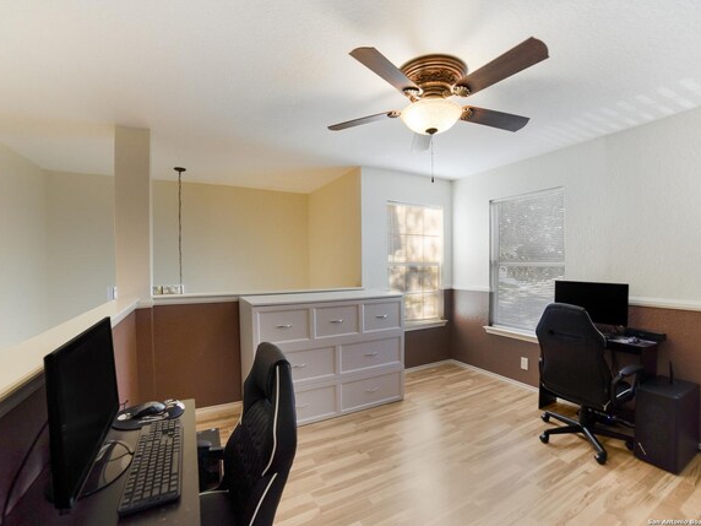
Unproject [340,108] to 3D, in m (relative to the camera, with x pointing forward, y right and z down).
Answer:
(2.32, -0.07, -1.08)

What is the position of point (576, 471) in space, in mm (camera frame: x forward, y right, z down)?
(2094, 1464, 1346)

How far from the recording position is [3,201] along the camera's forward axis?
292 centimetres

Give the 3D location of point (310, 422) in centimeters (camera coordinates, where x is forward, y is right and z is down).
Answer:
(281, -33, 134)

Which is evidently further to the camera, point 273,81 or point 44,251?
point 44,251

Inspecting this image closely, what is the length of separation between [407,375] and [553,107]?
9.89 feet

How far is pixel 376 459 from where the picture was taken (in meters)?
2.29

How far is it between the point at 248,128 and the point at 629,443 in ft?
12.1

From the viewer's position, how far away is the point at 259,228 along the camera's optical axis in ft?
16.0

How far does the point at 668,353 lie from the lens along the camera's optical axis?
2400 mm

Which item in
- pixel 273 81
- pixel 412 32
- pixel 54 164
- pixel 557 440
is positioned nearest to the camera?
pixel 412 32

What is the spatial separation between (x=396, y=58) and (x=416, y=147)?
612 mm

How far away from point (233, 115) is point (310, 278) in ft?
9.70

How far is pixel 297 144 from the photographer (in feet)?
9.96

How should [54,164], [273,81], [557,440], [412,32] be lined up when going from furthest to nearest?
[54,164], [557,440], [273,81], [412,32]

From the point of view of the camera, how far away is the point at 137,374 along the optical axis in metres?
2.77

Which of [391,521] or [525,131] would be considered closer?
[391,521]

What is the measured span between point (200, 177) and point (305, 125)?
2171 millimetres

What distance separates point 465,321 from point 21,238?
187 inches

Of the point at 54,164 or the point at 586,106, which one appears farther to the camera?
the point at 54,164

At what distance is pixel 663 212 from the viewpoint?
7.97 ft

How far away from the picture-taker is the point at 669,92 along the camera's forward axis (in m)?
2.06

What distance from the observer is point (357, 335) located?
303cm
